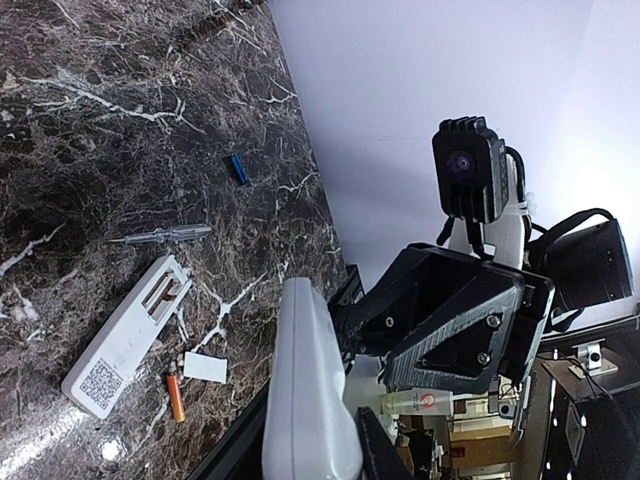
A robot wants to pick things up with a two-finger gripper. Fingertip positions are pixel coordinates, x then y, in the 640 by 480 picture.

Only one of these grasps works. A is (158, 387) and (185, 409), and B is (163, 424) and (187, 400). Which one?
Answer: B

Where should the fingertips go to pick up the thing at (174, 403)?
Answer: [[159, 401], [183, 393]]

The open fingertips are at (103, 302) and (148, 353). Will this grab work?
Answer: Yes

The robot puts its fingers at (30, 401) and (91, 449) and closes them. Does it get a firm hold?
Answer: No

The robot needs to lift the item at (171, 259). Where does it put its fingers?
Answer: [[99, 307], [155, 344]]

